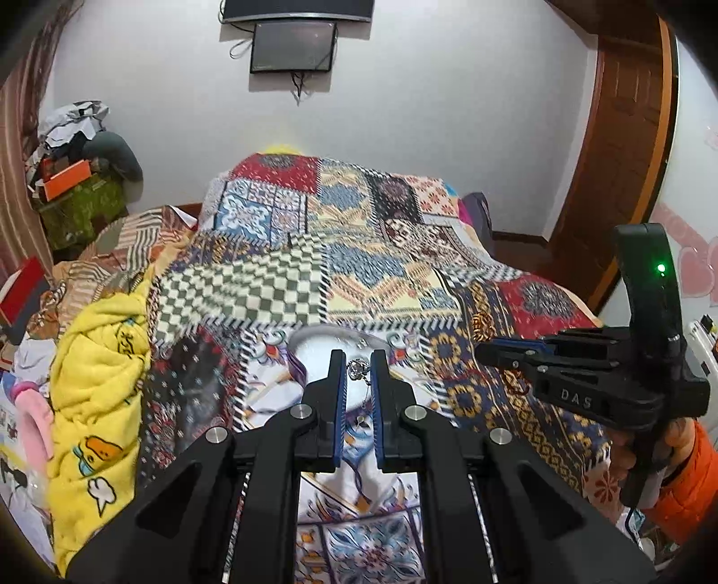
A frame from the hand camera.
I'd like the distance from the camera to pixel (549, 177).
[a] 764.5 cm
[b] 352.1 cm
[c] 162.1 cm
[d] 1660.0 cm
c
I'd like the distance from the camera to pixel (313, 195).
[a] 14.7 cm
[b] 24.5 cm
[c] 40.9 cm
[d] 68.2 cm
d
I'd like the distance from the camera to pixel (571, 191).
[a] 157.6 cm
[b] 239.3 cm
a
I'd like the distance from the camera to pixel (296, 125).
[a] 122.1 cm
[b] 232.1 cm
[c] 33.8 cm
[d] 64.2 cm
a
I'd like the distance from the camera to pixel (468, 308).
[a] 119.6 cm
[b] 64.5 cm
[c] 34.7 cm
c
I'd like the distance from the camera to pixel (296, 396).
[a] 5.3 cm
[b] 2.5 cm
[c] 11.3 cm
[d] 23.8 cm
d
